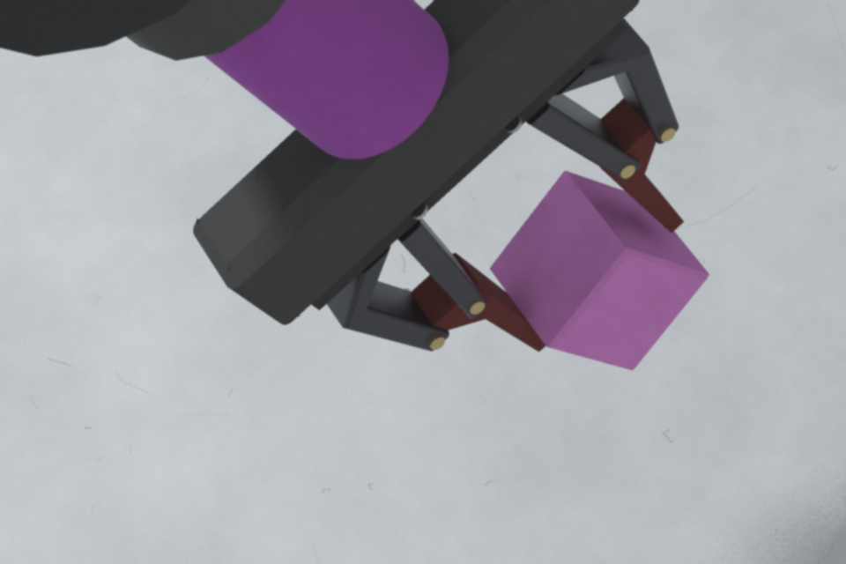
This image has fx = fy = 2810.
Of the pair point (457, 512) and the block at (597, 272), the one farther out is point (457, 512).
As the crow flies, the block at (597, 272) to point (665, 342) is 8.5in.
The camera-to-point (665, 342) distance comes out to 39.5in.
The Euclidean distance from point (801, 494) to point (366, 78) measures 13.5in.
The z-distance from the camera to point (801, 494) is 38.4in.
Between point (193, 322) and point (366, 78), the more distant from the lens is point (193, 322).
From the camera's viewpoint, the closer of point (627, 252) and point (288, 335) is point (627, 252).
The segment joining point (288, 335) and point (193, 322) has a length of 1.4in.
